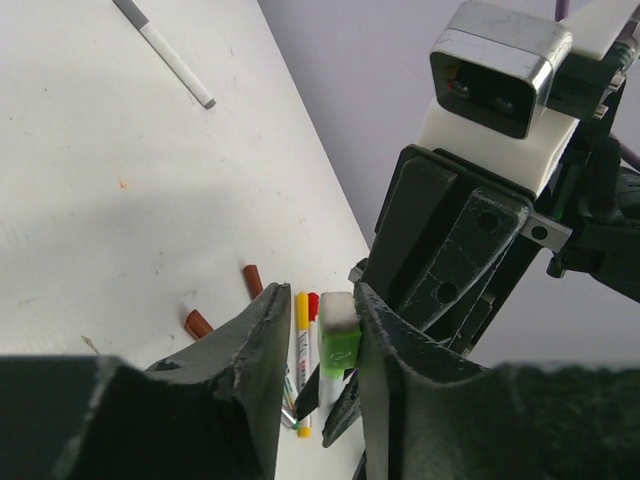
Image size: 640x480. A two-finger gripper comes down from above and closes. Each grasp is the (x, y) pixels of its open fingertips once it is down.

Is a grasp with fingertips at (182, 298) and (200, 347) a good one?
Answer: Yes

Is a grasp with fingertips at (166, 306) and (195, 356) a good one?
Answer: No

